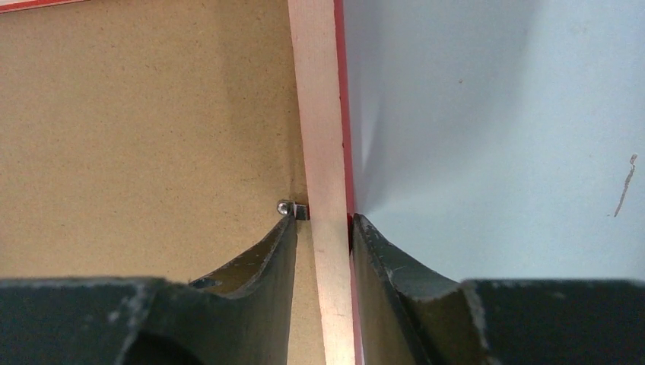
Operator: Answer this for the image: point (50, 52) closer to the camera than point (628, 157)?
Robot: No
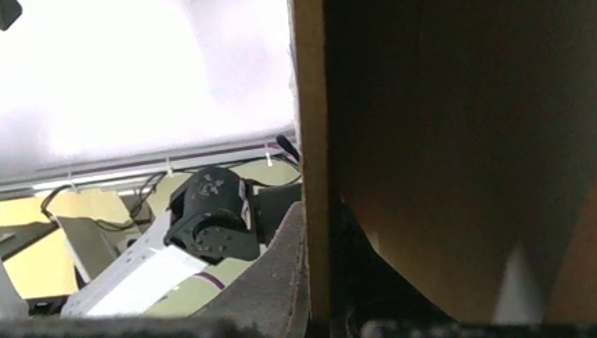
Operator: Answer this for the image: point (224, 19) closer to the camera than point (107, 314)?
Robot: No
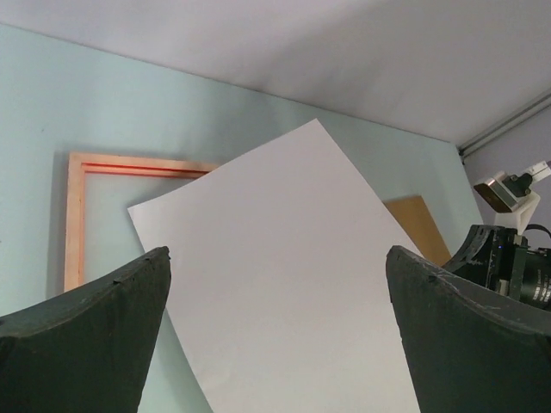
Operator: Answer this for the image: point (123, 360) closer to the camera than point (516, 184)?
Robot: Yes
